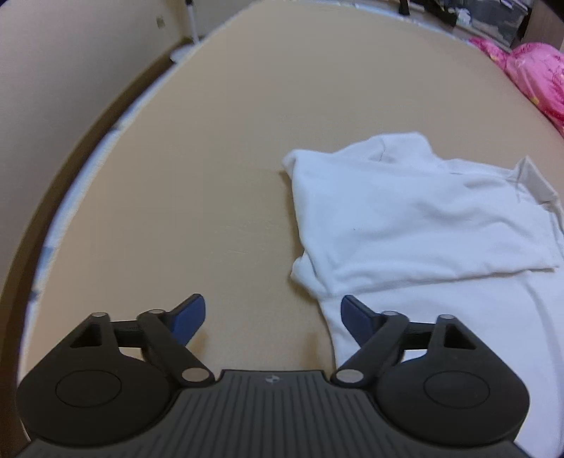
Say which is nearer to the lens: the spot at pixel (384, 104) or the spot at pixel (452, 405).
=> the spot at pixel (452, 405)
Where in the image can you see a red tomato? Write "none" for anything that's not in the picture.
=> none
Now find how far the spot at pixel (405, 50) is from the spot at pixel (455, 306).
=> 28.0 inches
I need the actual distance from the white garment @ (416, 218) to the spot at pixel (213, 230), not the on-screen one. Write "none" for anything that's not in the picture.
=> 7.8 inches
